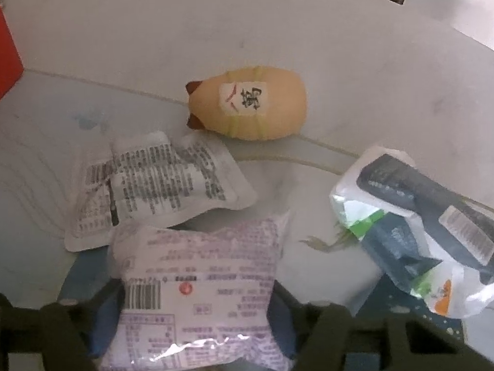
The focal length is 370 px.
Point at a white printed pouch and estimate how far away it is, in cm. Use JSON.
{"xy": [155, 185], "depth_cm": 21.0}
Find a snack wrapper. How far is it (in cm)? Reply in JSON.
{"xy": [427, 229], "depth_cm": 14.5}
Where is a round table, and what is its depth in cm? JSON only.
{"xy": [402, 71], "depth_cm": 29.4}
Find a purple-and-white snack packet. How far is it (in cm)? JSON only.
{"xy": [200, 278], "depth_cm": 12.5}
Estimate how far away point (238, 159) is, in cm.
23.8
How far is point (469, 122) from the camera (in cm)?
26.2
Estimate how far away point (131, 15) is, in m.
0.34
